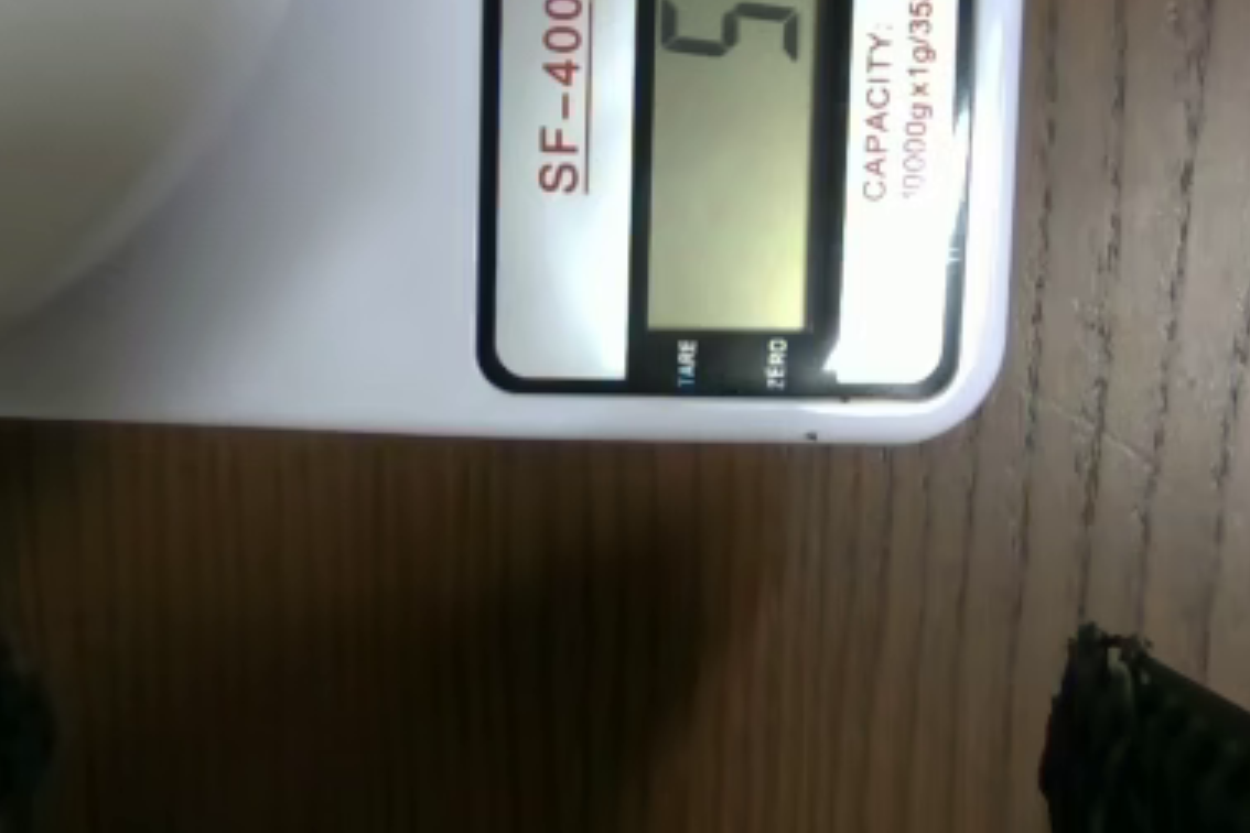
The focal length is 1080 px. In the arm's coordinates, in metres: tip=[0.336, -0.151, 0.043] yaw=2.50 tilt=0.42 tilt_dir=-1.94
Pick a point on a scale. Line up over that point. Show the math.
Scale: pixel (252, 97)
Spot straight below the gripper: (594, 555)
Offset right in the image ≈ -0.037 m
Offset up in the image ≈ 0.057 m
Image right, in the arm's axes = (cos(yaw), sin(yaw)) = (cos(2.50), sin(2.50)) = (-0.801, 0.598)
Image up, in the arm's axes = (-sin(yaw), cos(yaw)) = (-0.598, -0.801)
Move = offset right × image right + offset up × image up = -0.037 × (-0.801, 0.598) + 0.057 × (-0.598, -0.801) = (-0.004, -0.068) m
Goal = tip + move = (0.336, -0.151) + (-0.004, -0.068) = (0.332, -0.219) m
Length of the move = √((-0.004)² + (-0.068)²) = 0.068 m
Lined up before the move (within 0.02 m)? 0.068 ≥ 0.02, so no
